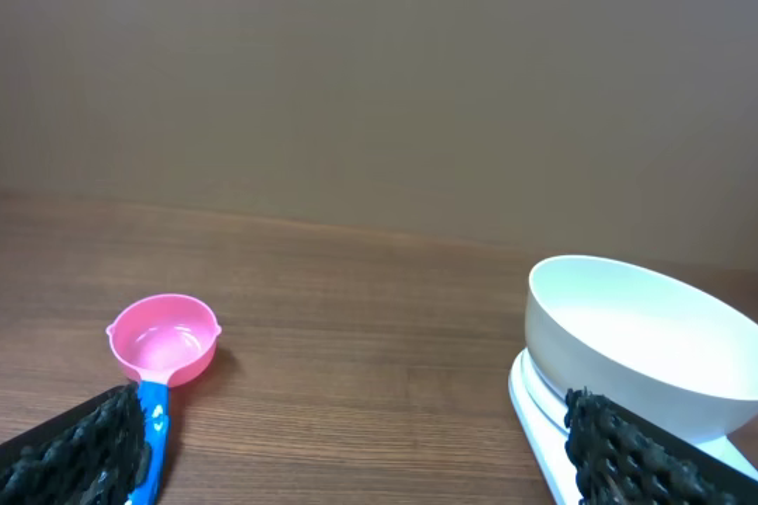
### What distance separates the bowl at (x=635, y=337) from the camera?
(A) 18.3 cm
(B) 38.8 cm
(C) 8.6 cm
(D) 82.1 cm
B

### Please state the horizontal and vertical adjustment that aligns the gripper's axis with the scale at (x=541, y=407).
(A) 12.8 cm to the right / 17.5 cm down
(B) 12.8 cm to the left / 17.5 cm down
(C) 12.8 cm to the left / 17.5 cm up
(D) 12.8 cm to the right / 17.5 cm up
A

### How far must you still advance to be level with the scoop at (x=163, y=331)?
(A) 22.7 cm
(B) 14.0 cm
A

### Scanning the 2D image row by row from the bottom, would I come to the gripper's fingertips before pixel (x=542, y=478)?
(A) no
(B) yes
A

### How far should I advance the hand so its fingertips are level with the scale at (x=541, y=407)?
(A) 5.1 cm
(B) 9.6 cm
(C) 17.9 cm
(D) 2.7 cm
C

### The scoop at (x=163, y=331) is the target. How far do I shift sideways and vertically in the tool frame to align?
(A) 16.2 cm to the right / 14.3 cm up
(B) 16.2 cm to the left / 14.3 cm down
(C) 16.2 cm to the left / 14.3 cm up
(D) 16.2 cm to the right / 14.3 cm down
B

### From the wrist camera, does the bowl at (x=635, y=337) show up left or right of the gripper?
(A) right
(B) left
A

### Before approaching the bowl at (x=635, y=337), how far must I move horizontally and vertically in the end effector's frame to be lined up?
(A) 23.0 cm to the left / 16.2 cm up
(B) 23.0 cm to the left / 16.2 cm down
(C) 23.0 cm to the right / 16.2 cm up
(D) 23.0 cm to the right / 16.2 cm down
D

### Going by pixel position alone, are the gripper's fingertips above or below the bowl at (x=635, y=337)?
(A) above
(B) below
B

